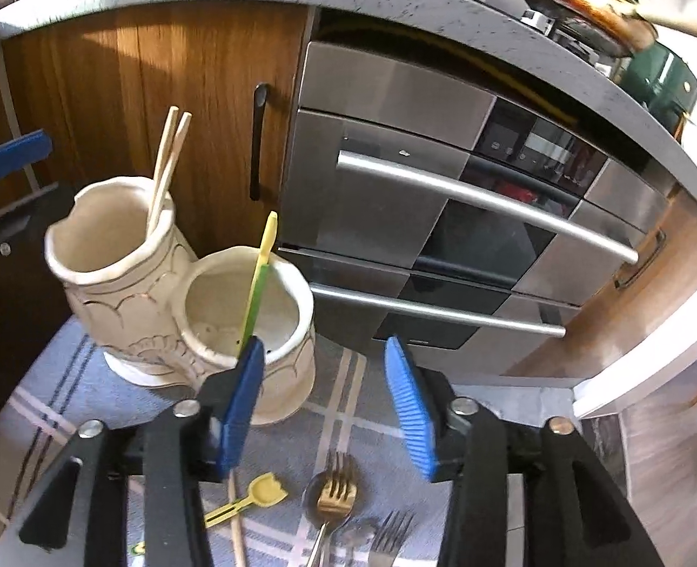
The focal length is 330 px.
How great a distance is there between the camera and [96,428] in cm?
5.8

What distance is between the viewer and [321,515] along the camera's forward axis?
0.202 metres

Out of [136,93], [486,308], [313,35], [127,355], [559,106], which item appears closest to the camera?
[127,355]

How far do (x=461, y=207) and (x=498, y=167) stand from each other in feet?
0.241

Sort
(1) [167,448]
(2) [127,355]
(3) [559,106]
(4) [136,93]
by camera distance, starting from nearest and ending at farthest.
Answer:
(1) [167,448]
(2) [127,355]
(4) [136,93]
(3) [559,106]

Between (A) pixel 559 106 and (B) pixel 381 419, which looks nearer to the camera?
(B) pixel 381 419

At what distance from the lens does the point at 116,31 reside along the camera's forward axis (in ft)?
0.697

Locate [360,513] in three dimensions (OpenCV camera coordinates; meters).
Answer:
(0.013, 0.183, 0.218)

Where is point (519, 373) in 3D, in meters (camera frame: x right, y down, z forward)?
(0.466, 0.248, 0.796)

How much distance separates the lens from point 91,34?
206mm

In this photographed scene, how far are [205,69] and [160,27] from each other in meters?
0.073

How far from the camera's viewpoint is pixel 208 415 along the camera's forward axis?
7.3cm

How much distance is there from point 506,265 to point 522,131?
22.6cm

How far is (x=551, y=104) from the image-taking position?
0.299 meters

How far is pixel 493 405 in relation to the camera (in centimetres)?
85.4

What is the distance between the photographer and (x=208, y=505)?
0.195 meters

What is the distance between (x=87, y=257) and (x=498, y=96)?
389mm

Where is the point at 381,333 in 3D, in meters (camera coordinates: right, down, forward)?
(0.064, 0.095, 0.635)

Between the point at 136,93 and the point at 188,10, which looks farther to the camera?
the point at 136,93

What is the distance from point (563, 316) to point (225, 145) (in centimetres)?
65.7

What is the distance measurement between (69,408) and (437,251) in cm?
48.1

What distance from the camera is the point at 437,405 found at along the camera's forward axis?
0.280 ft

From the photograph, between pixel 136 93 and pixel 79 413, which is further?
pixel 136 93
